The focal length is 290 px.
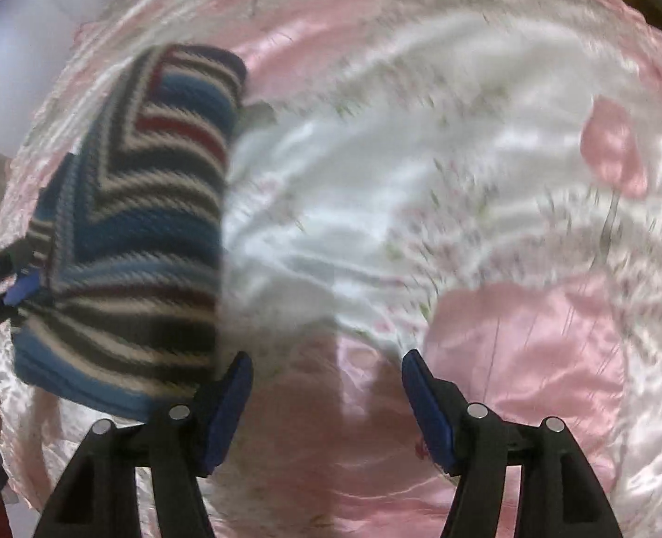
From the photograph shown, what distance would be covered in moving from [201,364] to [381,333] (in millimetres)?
99

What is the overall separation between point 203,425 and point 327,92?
210mm

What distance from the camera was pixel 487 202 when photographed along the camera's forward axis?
0.424 ft

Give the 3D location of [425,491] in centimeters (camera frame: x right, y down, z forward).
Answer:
(4.4, 10.0, 9.6)

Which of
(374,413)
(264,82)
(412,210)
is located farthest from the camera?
(264,82)

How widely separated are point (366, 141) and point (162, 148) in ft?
0.404

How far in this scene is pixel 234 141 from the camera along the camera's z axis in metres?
0.198

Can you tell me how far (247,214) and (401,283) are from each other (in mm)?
106

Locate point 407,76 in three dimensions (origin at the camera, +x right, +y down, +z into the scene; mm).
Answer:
(54, -135, 163)

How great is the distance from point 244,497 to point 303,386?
0.080 meters

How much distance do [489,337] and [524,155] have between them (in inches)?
4.06

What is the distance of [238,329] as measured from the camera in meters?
0.157

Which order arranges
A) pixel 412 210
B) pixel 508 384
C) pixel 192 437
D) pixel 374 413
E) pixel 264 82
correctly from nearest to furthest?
1. pixel 192 437
2. pixel 508 384
3. pixel 374 413
4. pixel 412 210
5. pixel 264 82

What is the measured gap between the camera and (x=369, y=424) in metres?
0.122

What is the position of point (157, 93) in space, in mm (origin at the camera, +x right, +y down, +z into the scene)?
(-111, -116, 135)

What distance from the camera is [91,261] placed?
0.127 meters

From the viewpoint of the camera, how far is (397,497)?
0.099 m

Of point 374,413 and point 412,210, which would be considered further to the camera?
point 412,210

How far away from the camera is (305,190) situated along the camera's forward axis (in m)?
0.168

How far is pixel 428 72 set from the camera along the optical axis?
0.158m

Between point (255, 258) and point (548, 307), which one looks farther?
point (255, 258)

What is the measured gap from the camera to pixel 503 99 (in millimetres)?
136

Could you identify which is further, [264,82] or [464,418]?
[264,82]
